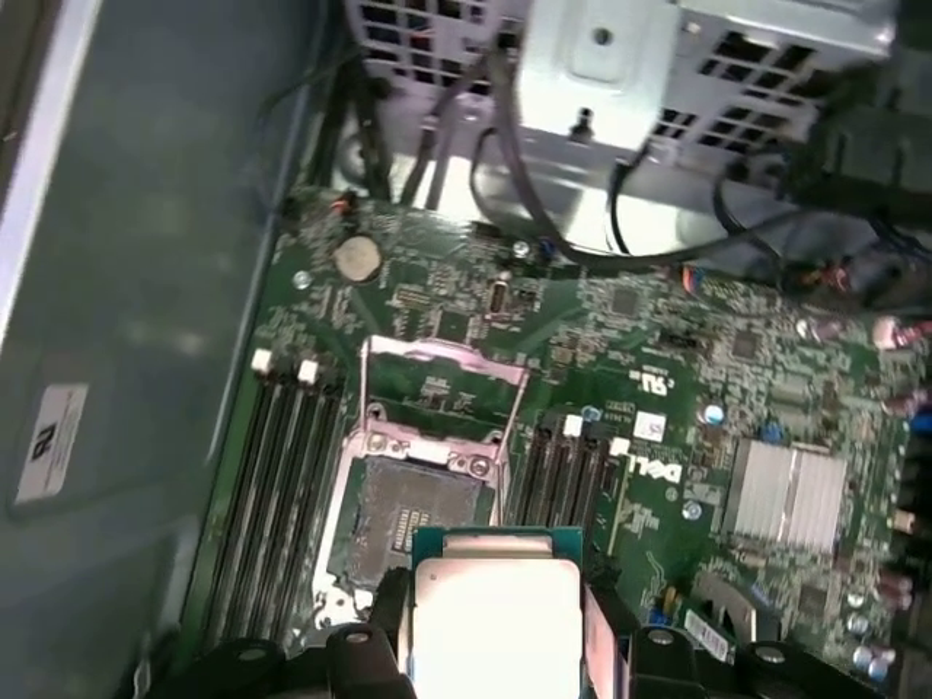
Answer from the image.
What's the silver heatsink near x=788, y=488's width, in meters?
0.048
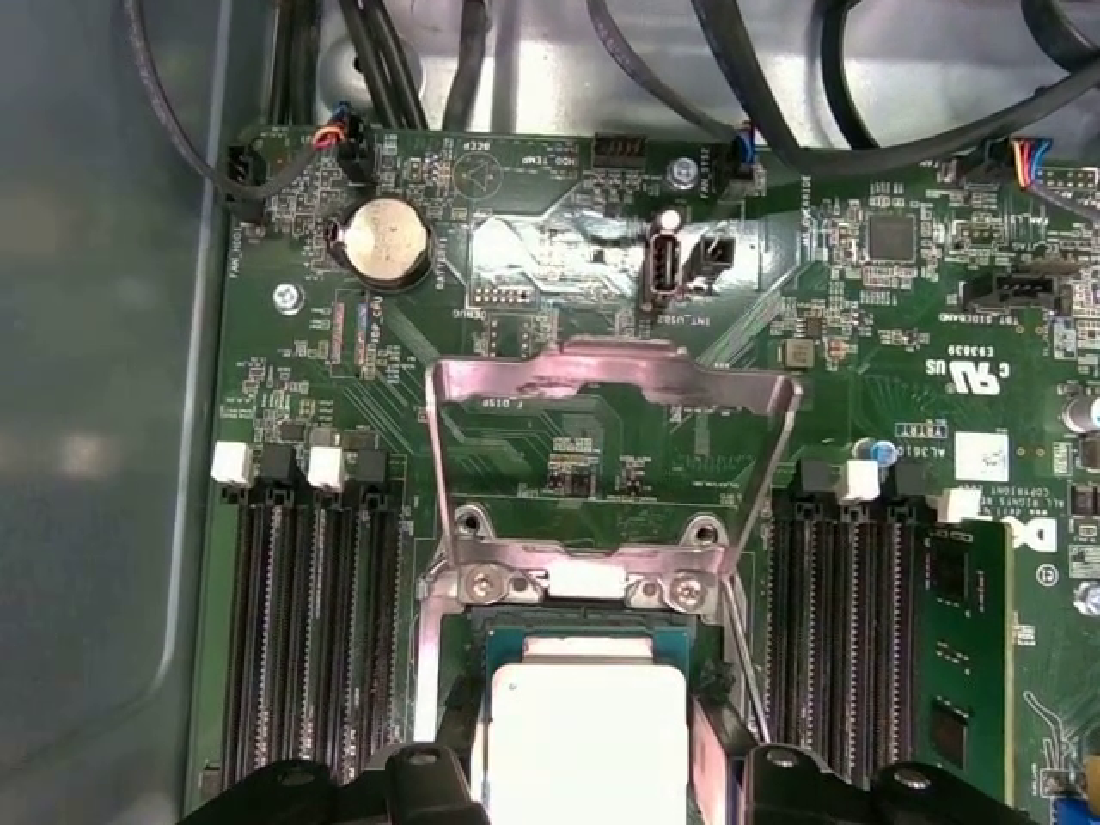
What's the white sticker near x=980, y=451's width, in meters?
0.013
